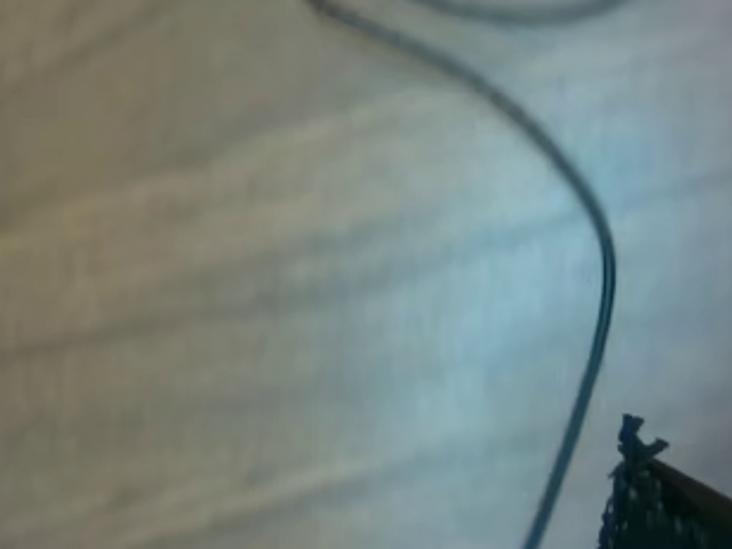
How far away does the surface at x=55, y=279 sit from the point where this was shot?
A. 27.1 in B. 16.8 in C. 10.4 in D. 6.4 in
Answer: B.
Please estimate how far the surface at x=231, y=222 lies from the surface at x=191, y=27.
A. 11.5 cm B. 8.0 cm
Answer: A.
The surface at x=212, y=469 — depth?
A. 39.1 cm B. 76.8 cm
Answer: A.
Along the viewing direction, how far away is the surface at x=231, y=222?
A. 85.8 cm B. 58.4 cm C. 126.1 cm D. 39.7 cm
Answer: D.
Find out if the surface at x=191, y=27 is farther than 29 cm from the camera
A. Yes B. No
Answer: A.
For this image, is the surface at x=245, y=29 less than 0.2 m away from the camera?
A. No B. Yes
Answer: A.
